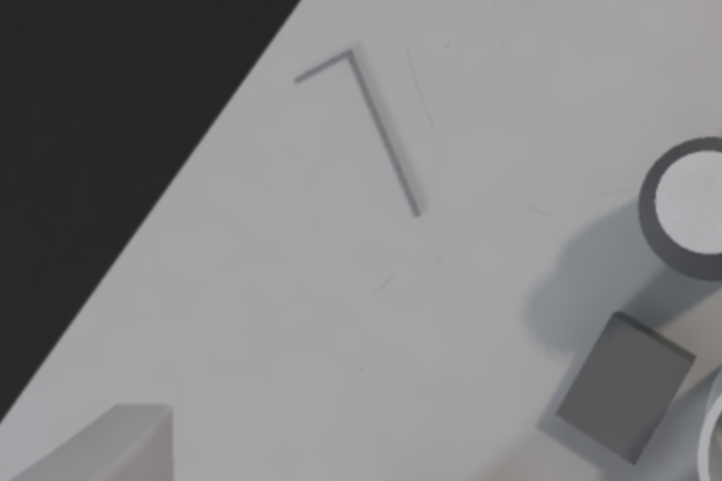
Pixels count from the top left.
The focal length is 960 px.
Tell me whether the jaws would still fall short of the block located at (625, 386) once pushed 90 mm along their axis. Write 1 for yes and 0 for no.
1
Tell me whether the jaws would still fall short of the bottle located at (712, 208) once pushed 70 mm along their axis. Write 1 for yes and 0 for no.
1
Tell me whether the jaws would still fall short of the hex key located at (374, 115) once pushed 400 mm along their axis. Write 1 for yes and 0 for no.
0
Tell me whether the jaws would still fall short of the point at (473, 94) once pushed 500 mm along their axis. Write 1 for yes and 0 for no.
0
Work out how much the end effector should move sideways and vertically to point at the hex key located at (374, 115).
34 mm to the left / 47 mm up.
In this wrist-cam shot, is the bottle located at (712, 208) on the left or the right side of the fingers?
Right.
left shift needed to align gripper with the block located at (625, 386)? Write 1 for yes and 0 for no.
0
